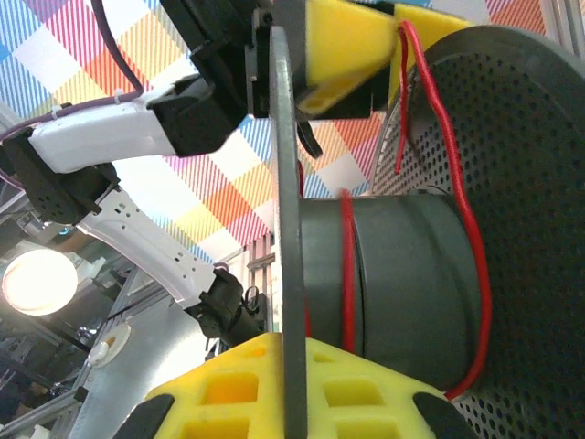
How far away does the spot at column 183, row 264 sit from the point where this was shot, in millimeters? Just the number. 519
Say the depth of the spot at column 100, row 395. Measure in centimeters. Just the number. 77.7
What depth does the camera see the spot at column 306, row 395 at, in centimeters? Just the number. 5.6
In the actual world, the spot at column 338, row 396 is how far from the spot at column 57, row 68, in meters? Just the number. 0.829
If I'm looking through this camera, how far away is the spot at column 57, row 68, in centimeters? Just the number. 68.2
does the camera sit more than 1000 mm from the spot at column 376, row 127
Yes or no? no
